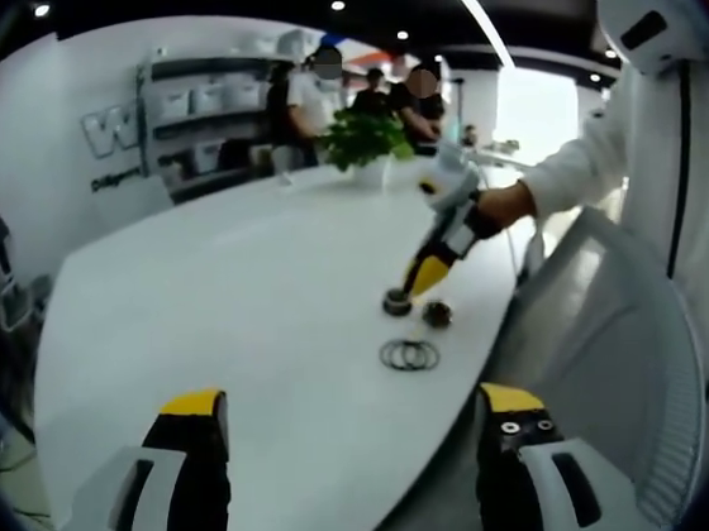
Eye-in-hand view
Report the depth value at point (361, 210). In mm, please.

Point (361, 210) is at a depth of 752 millimetres.

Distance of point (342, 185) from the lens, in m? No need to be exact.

Point (342, 185) has a depth from the camera of 1.04 metres.

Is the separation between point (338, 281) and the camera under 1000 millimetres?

yes

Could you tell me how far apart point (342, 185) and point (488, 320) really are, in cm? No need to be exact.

The distance from point (342, 185) to point (488, 320) is 84 centimetres.

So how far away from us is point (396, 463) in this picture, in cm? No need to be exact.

Point (396, 463) appears at a camera distance of 18 centimetres.

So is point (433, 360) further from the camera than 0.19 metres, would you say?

yes

